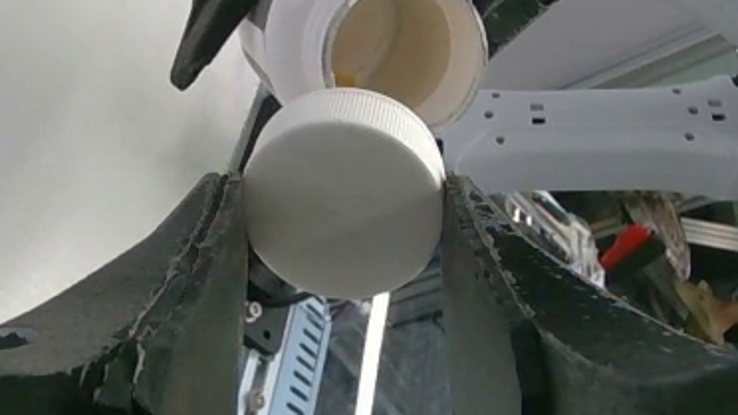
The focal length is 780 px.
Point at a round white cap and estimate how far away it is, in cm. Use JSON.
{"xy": [344, 169], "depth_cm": 13.8}
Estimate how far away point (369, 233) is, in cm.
14.1
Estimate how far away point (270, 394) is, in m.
0.49
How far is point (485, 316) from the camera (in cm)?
9.0
